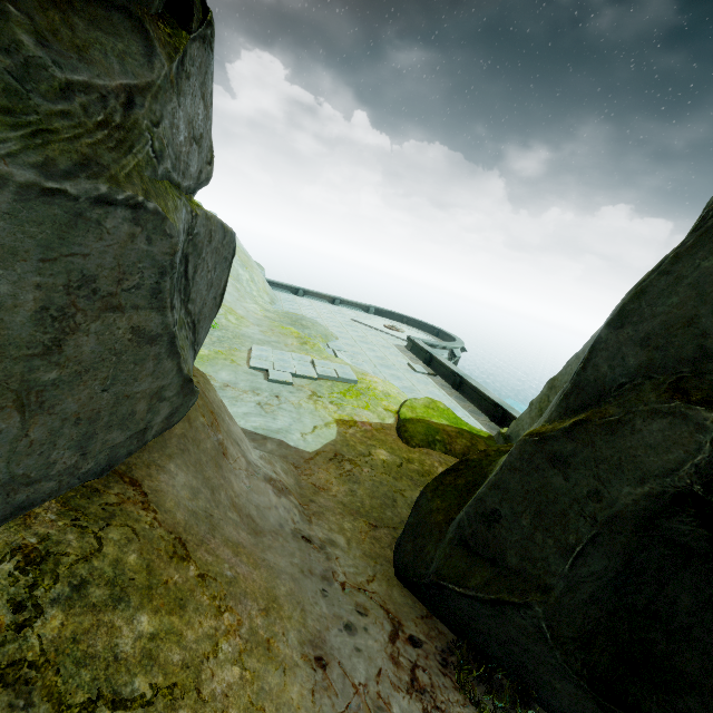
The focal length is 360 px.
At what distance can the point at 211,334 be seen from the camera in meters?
14.2

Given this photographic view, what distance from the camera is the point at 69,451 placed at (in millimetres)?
2396

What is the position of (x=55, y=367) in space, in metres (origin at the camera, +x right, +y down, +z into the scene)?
(-1.72, 0.06, 2.04)

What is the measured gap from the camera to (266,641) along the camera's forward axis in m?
3.26

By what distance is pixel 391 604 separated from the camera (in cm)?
495

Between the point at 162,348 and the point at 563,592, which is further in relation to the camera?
the point at 563,592

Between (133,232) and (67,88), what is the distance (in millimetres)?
663

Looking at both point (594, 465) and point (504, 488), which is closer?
point (594, 465)

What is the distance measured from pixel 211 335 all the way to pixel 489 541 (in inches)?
492

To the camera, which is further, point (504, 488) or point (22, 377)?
point (504, 488)

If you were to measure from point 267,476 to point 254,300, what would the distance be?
1895cm

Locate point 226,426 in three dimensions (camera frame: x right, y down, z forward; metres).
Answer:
(-1.94, 1.04, 5.34)

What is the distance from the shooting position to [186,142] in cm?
255

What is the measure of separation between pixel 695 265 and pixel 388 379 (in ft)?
46.2

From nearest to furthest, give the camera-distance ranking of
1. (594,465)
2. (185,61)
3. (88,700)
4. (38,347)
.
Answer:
(38,347) < (88,700) < (185,61) < (594,465)

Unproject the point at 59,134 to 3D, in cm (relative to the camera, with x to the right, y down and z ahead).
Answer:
(-138, -103, 165)

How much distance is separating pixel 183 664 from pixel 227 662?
42 cm

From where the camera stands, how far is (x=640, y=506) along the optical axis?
355 centimetres

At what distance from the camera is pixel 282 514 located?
532 cm

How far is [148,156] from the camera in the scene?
6.64ft

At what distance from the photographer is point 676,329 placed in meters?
3.65

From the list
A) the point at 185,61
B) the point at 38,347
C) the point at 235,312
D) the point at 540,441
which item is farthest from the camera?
the point at 235,312

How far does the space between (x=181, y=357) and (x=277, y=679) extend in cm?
289
